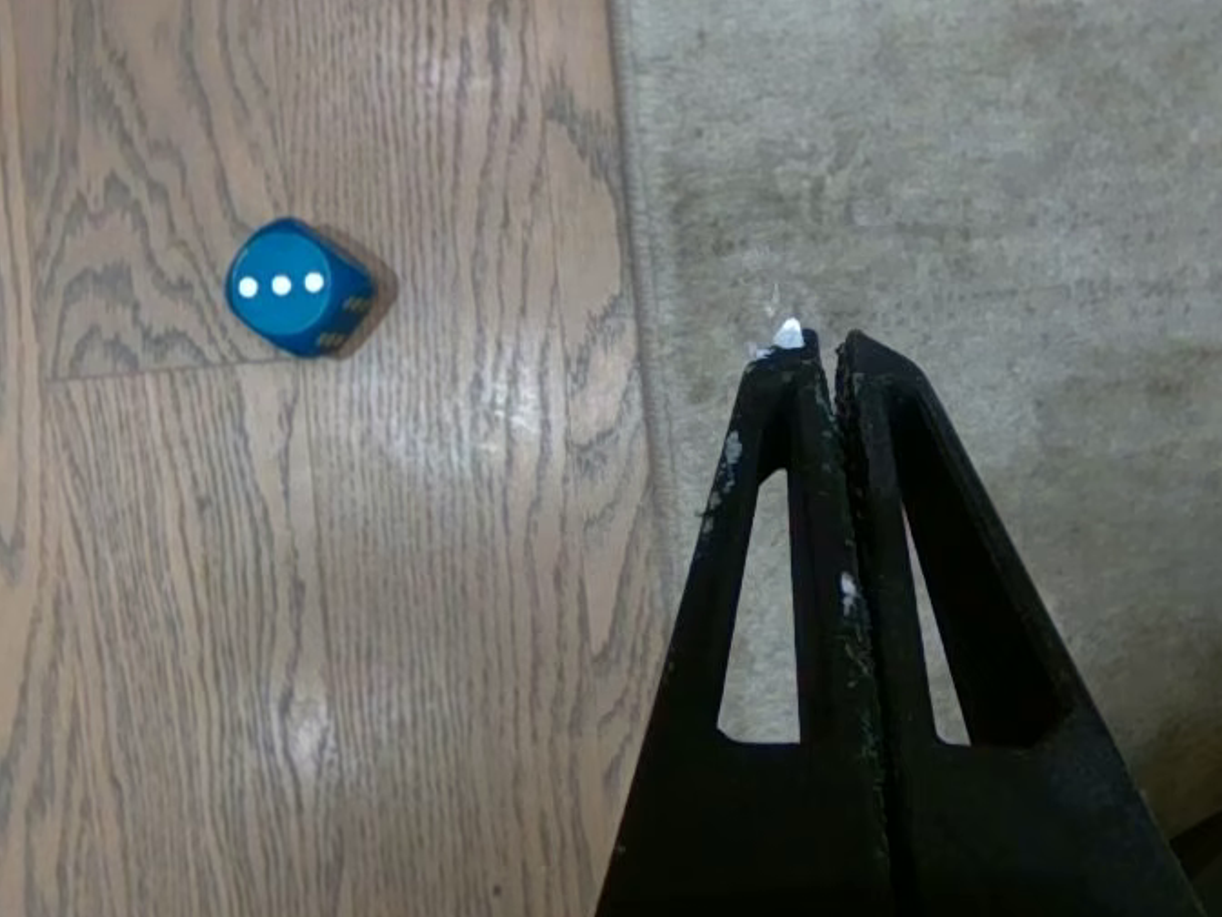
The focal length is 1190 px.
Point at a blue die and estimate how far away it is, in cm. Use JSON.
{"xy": [302, 293], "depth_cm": 51.6}
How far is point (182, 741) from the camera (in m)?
0.573
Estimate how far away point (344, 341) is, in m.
0.568
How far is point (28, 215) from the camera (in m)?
0.570
